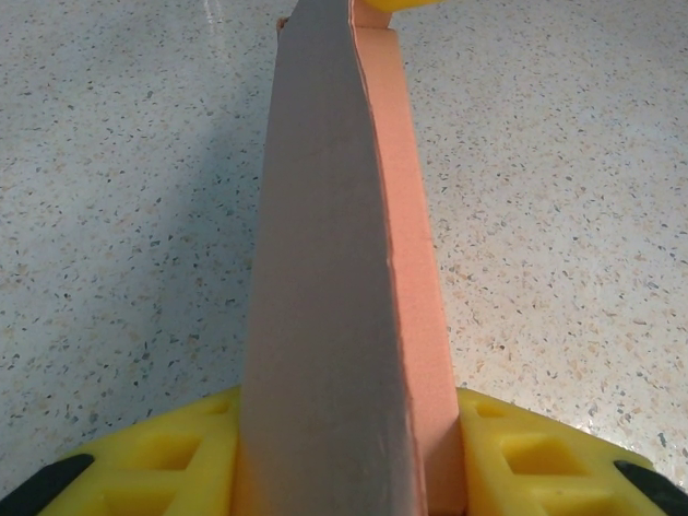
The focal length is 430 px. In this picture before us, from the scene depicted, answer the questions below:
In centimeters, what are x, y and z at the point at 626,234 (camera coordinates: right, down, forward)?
(15.7, -1.3, 23.4)

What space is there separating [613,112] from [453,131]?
0.12 metres

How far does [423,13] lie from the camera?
1.159 feet

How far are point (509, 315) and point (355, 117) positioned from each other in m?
0.15

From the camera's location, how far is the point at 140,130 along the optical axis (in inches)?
10.03

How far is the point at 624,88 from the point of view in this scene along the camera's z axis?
0.31 meters

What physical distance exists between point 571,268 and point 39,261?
10.40 inches

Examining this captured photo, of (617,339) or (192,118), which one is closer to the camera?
(617,339)

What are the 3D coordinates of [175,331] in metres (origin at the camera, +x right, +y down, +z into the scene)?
(-0.074, 0.032, 0.187)

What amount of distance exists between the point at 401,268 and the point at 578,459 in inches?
1.59

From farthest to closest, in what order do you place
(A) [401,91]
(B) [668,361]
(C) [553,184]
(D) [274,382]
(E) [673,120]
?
(E) [673,120] > (C) [553,184] > (B) [668,361] > (A) [401,91] > (D) [274,382]

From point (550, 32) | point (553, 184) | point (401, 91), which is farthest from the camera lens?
point (550, 32)

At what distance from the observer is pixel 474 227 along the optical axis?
230mm

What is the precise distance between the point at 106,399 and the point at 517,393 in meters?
0.17

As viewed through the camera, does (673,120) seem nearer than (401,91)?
No

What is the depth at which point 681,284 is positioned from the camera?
218 mm

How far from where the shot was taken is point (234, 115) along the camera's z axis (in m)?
0.27

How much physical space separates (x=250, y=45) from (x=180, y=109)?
0.278ft

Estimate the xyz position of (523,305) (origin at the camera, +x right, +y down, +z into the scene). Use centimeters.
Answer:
(8.7, 2.3, 20.5)

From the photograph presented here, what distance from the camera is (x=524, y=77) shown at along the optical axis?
313 millimetres

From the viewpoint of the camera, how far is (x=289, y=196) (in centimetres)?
9.1

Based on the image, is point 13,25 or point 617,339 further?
point 13,25

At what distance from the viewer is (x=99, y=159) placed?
0.24 metres
